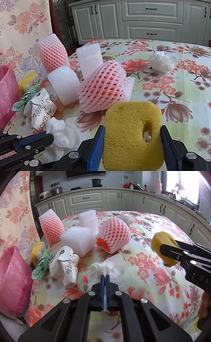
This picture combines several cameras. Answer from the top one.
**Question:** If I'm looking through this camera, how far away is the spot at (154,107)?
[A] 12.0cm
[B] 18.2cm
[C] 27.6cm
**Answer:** A

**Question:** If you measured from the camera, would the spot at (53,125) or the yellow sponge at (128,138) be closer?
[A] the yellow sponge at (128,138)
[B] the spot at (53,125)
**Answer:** A

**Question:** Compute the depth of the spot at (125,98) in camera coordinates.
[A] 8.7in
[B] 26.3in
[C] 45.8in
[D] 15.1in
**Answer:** A

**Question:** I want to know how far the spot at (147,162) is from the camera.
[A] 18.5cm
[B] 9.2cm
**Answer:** B

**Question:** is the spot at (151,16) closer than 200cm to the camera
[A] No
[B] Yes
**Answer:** B

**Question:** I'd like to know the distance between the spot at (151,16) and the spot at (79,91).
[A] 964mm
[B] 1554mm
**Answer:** B

